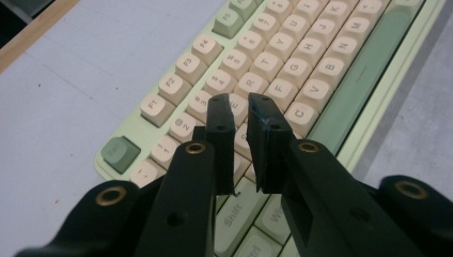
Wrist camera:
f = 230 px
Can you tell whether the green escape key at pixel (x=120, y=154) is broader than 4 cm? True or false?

False.

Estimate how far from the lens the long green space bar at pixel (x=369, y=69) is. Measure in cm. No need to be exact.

14 cm.

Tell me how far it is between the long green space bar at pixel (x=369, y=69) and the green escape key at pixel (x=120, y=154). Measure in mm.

160 mm.

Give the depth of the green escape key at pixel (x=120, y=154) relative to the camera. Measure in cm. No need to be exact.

14 cm.

